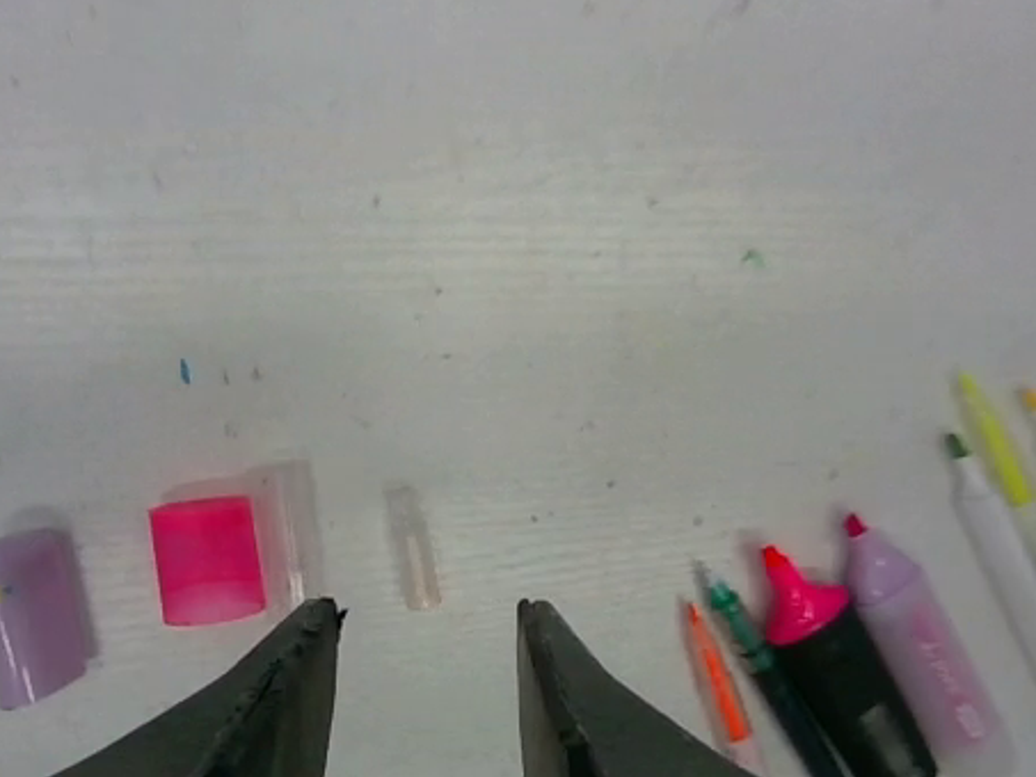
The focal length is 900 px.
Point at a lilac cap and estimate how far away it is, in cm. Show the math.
Position in the image: (24, 583)
Endpoints: (11, 534), (48, 692)
Apparent size = sqrt((48 - 11)^2 + (692 - 534)^2) = 162 px
True size: about 4.1 cm
Depth = focal length * true size / apparent size = 900 * 4.1 / 162 = 22.8 cm
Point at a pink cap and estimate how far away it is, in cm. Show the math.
Position in the image: (206, 549)
Endpoints: (200, 498), (217, 622)
Apparent size = sqrt((217 - 200)^2 + (622 - 498)^2) = 125 px
True size: about 3.3 cm
Depth = focal length * true size / apparent size = 900 * 3.3 / 125 = 23.8 cm
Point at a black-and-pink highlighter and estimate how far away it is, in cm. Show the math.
Position in the image: (826, 652)
Endpoints: (799, 691), (876, 651)
Apparent size = sqrt((876 - 799)^2 + (691 - 651)^2) = 87 px
True size: about 2.5 cm
Depth = focal length * true size / apparent size = 900 * 2.5 / 87 = 25.9 cm
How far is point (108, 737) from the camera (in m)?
0.244
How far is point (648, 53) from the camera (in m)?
0.238
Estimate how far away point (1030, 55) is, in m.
0.255
